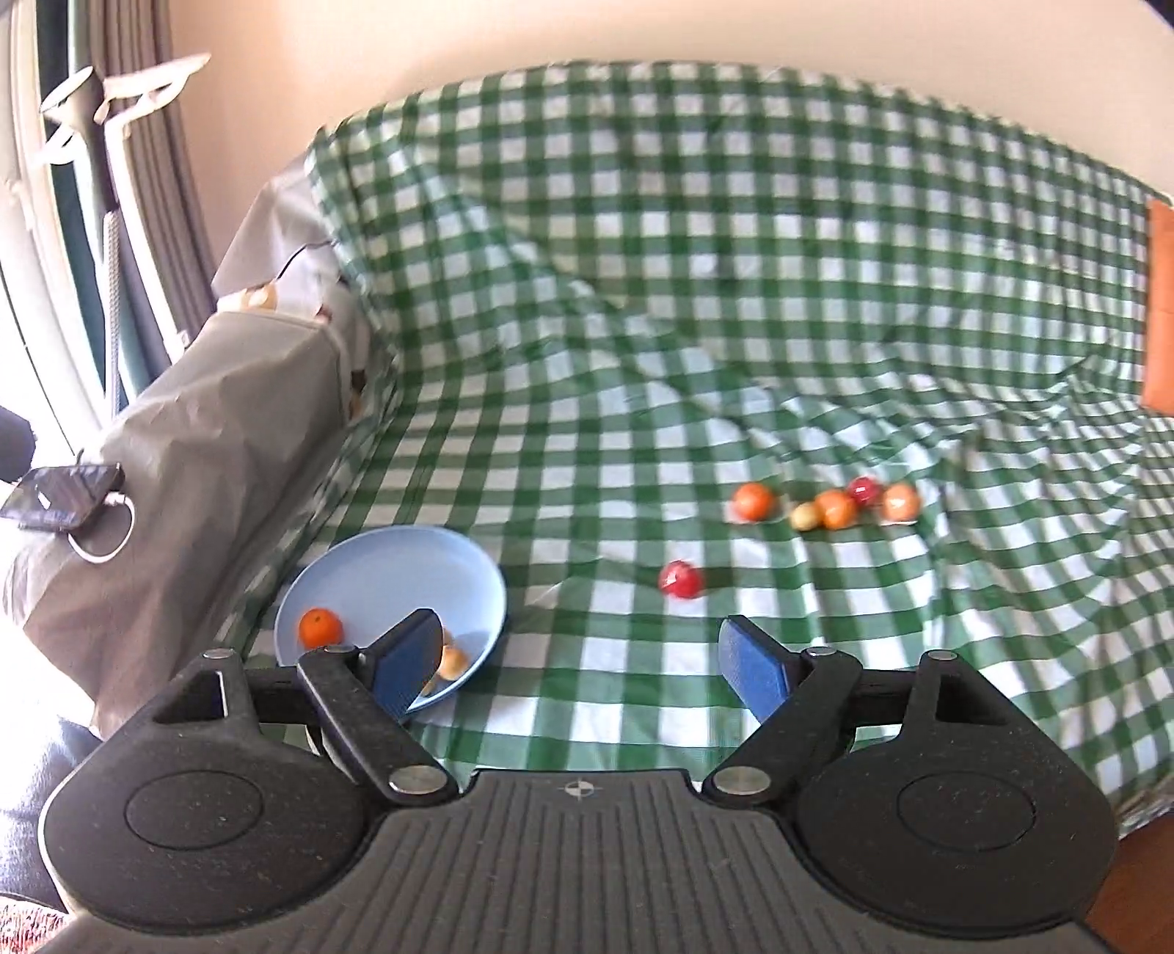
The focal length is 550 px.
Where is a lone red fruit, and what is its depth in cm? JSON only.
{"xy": [681, 578], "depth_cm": 42.9}
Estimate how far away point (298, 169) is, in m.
0.627
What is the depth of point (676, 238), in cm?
64.3
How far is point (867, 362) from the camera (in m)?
0.656
